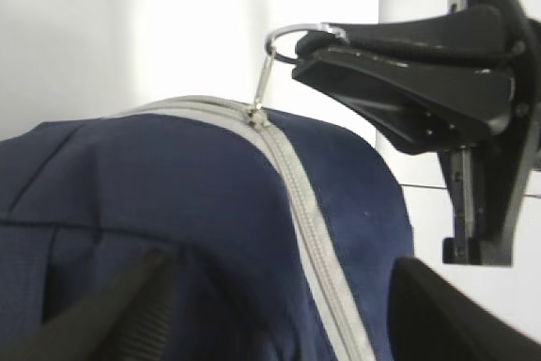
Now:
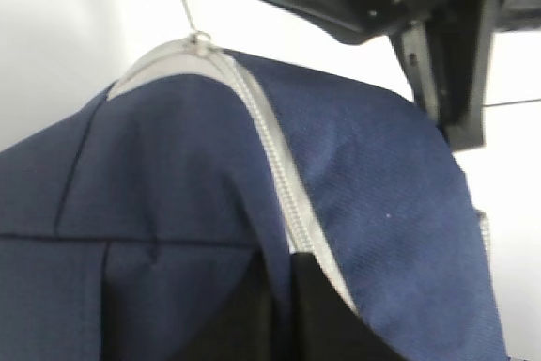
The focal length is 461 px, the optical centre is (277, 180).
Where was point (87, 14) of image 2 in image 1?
[106, 21]
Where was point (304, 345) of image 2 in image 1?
on the gripper
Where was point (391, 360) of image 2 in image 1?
on the gripper
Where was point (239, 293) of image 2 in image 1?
on the gripper
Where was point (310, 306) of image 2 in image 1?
on the gripper
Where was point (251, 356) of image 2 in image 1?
on the gripper
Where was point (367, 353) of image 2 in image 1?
on the gripper
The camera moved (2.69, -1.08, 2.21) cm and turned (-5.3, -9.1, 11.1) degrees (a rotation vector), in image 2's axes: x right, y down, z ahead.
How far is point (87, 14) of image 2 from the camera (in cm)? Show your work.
In image 1: (106, 21)
Lens distortion: small
Without the rotation = (106, 21) rotated by (5.3, 9.1, -11.1) degrees = (150, 10)
Disparity in x = 150 − 87 = 63 px
Pixels from centre = 150 − 277 = -127 px
Depth = (focal length × move right − pixels from centre × move ahead) / disparity = (461 × 2.69 − (-127) × 2.21) / 63 = (1240.09 − (-280.67)) / 63 = 1520.76 / 63 = 24.1 cm
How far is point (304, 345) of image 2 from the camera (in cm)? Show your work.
In image 1: it moves with the camera, so can't triangulate
Depth ≈ 8.0 cm
